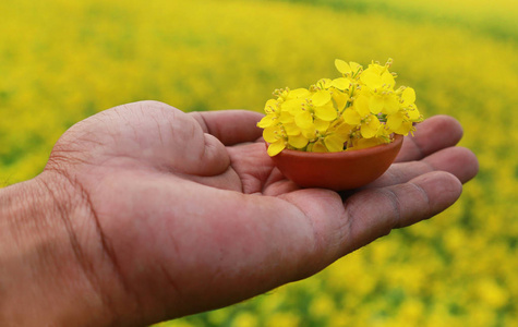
- the bouquet of yellow flowers estimated length: 6.1 centimeters.
- estimated 3D distance, the red bowl at (x=337, y=166) to the bouquet of yellow flowers at (x=340, y=111): 2.2 centimeters.
- depth of the bouquet of yellow flowers: 30.4 centimeters.
